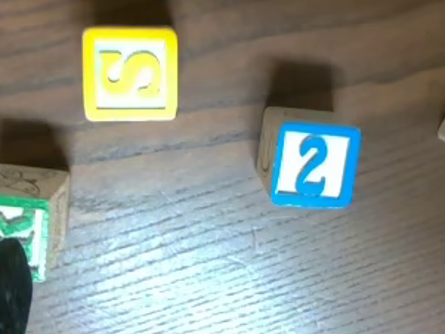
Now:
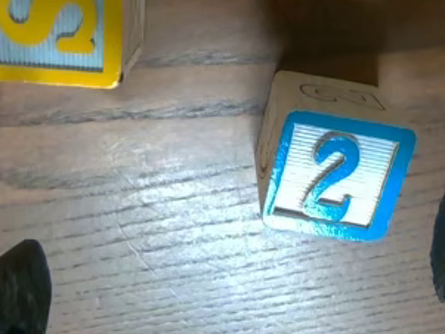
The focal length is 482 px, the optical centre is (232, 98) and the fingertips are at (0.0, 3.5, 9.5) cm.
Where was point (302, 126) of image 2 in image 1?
[290, 132]
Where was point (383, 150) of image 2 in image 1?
[342, 143]
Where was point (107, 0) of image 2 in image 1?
[167, 64]
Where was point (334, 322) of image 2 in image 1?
[325, 269]
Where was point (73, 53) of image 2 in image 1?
[147, 99]
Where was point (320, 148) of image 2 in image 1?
[303, 146]
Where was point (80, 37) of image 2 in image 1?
[151, 88]
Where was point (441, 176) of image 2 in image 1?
[384, 171]
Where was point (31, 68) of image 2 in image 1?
[121, 110]
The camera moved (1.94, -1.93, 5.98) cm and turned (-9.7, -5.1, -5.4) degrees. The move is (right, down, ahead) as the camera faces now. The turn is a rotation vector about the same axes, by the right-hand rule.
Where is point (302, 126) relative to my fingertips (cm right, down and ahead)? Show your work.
In image 1: (290, 132)
Lens distortion: small
Corrected for the turn = (290, 132) rotated by (9.7, 5.1, 5.4) degrees = (335, 58)
Disparity in y = 58 - 126 = -68 px
Pixels from centre = 58 - 98 = -40 px
Depth = (focal length × move down - pixels from centre × move ahead) / disparity = (482 × (-1.93) - (-40) × 5.98) / (-68) = (-930.26 - (-239.2)) / (-68) = -691.06 / (-68) = 10.2 cm
Right of the camera = (x - centre x) × depth / focal length = (302 - 232) × 10.2 / 482 = 1.5 cm
Down from the camera = (y - centre y) × depth / focal length = (126 - 98) × 10.2 / 482 = 0.6 cm
From the fingertips = (right, down, depth) - fingertips = (1.5, 0.6, 10.2) - (0.0, 3.5, 9.5) = (1.5, -2.9, 0.7) cm
Between the fingers? no
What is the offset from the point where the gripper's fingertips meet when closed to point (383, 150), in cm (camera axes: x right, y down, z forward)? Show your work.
In image 1: (342, 143)
Lens distortion: small
Corrected for the turn = (342, 143) rotated by (9.7, 5.1, 5.4) degrees = (387, 74)
Disparity in y = 74 - 150 = -76 px
Pixels from centre = 74 - 98 = -24 px
Depth = (focal length × move down - pixels from centre × move ahead) / disparity = (482 × (-1.93) - (-24) × 5.98) / (-76) = (-930.26 - (-143.52)) / (-76) = -786.74 / (-76) = 10.4 cm
Right of the camera = (x - centre x) × depth / focal length = (383 - 232) × 10.4 / 482 = 3.3 cm
Down from the camera = (y - centre y) × depth / focal length = (150 - 98) × 10.4 / 482 = 1.1 cm
From the fingertips = (right, down, depth) - fingertips = (3.3, 1.1, 10.4) - (0.0, 3.5, 9.5) = (3.3, -2.4, 0.9) cm
Between the fingers? no
